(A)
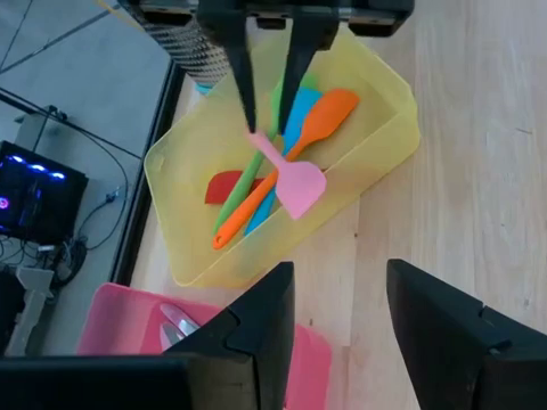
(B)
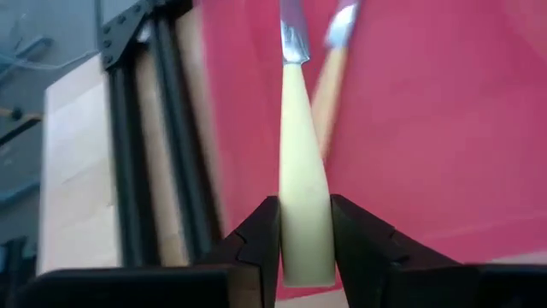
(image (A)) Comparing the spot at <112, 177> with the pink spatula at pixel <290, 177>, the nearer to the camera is the pink spatula at pixel <290, 177>.
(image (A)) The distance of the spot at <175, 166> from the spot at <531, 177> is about 33.2 cm.
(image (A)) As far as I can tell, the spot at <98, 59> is 289.0 cm from the camera.
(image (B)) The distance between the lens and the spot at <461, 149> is 15.4 cm.
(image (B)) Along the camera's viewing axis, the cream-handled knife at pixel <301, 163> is 10.4 cm out.
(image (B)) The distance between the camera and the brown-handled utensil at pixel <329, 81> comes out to 19.0 cm.
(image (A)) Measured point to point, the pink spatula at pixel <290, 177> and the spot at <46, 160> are 237.7 cm apart.
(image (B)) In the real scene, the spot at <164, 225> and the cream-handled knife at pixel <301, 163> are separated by 15.7 cm, point to point.
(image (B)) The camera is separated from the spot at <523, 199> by 13.8 cm.
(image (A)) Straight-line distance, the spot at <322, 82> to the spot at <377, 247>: 18.7 cm.
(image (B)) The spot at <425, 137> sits 16.2 cm from the camera.
